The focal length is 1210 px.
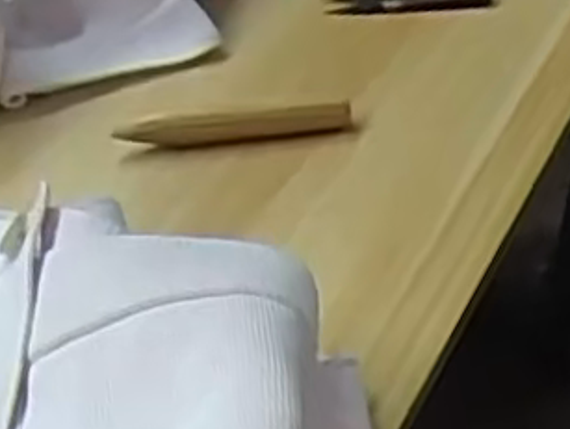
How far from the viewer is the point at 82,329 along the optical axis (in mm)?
432

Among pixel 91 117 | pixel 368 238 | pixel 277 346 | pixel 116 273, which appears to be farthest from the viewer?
pixel 91 117

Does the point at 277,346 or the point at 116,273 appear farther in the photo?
the point at 116,273

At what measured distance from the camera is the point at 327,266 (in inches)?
21.47

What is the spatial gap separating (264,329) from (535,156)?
255 millimetres

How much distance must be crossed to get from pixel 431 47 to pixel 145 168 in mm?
199

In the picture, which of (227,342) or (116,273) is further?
(116,273)

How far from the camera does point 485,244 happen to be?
563mm

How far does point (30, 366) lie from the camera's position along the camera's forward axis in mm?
441

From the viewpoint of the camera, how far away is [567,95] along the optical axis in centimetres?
67.1

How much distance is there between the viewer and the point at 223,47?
688mm

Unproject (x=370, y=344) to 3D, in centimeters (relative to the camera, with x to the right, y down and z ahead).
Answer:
(3.6, 5.6, 51.4)

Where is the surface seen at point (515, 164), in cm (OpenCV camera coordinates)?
(11.6, -2.5, 60.9)

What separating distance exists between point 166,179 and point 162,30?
120 mm

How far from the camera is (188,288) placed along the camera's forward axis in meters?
0.428

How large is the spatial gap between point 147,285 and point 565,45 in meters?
0.370

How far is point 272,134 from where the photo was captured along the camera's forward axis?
24.78 inches

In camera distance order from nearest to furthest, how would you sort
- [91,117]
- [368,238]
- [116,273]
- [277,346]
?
1. [277,346]
2. [116,273]
3. [368,238]
4. [91,117]

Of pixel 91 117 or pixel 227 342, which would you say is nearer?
pixel 227 342

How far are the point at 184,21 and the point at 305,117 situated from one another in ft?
0.344

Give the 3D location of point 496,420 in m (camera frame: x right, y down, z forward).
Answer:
(0.252, 0.245, 1.424)

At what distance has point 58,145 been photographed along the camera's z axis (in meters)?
0.615

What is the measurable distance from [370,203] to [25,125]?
18.9 cm
